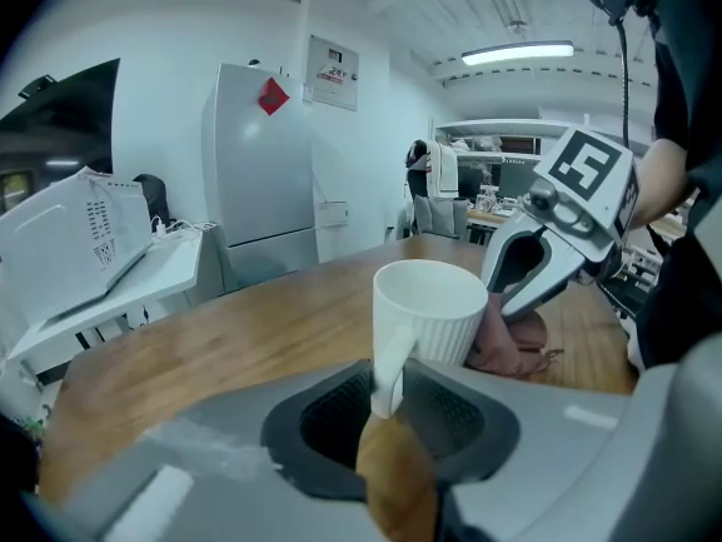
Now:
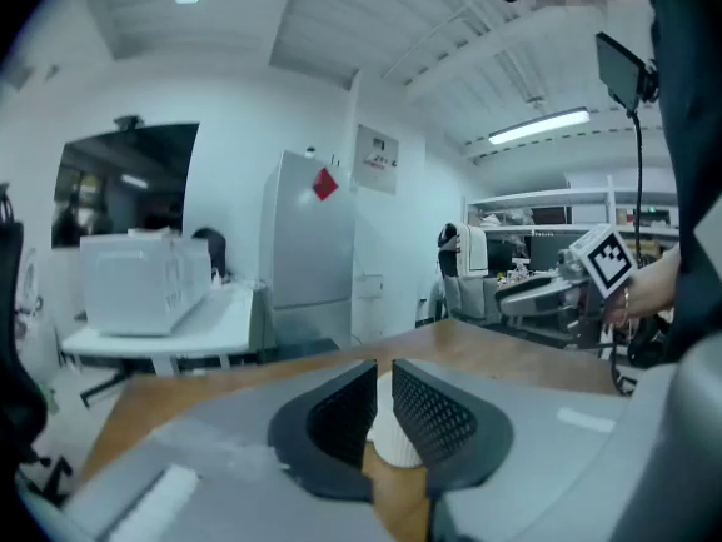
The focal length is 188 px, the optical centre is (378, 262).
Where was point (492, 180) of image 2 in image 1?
[461, 105]
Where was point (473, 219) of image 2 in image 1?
[442, 142]
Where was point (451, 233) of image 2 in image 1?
[420, 151]
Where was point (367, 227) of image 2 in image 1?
[325, 149]
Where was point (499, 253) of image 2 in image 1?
[467, 180]
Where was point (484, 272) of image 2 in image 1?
[455, 194]
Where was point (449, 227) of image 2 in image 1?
[419, 144]
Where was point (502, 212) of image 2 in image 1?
[471, 138]
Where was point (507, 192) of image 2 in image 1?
[477, 117]
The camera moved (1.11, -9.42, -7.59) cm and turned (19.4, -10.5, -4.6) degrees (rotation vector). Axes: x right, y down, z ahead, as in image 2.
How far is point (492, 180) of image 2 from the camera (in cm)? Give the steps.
Match in image 1: (461, 105)
Lens distortion: too large to triangulate
Depth ~ 301.4 cm
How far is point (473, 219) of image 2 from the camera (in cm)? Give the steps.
Match in image 1: (442, 142)
Lens distortion: too large to triangulate
Depth ~ 276.7 cm
